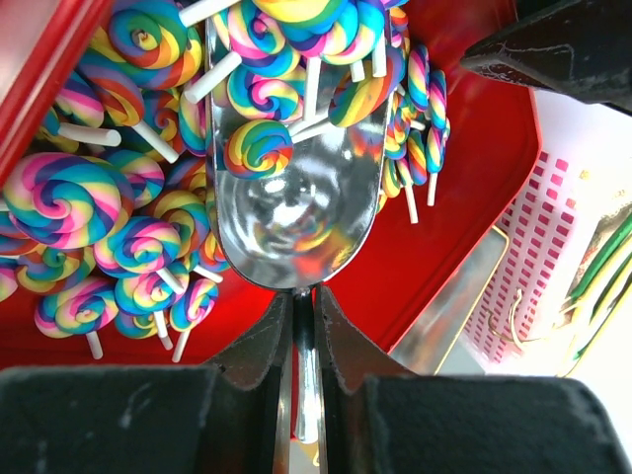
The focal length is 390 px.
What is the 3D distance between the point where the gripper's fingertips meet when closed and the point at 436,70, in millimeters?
109

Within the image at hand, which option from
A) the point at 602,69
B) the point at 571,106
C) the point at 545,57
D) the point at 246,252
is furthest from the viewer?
the point at 571,106

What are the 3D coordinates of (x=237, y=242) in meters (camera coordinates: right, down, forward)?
(-0.024, 0.001, 0.119)

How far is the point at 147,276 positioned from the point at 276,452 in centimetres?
9.6

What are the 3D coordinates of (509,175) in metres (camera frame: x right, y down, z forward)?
(0.097, -0.033, 0.193)

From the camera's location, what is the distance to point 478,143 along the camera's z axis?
0.625 ft

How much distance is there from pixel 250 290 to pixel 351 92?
12.3cm

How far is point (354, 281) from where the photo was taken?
0.245 meters

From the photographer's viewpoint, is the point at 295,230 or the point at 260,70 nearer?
the point at 260,70

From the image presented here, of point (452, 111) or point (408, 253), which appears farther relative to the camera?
point (408, 253)

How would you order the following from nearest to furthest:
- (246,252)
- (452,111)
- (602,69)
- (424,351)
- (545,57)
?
(602,69) < (545,57) < (246,252) < (452,111) < (424,351)

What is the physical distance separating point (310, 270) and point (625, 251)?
0.956ft

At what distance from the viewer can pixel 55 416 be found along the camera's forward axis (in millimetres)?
31

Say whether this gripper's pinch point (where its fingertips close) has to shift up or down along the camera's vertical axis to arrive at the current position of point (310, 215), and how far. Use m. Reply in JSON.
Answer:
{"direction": "up", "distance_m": 0.028}

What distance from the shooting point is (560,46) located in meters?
0.092

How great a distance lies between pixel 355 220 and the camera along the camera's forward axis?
5.22 inches

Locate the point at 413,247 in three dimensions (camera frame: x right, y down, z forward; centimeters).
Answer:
(5.7, 0.4, 22.6)

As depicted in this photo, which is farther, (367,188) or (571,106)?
(571,106)

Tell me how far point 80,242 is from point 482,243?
29.3 centimetres

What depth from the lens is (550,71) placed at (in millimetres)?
93

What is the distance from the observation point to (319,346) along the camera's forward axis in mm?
87

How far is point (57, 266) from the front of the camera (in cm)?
12.5

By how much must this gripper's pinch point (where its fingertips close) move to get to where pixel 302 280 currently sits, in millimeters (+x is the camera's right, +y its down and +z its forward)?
(-1, -7, -21)

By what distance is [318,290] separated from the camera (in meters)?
0.130

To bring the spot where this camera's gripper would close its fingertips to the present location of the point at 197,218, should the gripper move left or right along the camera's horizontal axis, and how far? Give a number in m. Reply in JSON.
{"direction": "left", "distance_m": 0.039}

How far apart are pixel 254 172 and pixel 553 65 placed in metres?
0.081

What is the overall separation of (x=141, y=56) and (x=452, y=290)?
0.305 meters
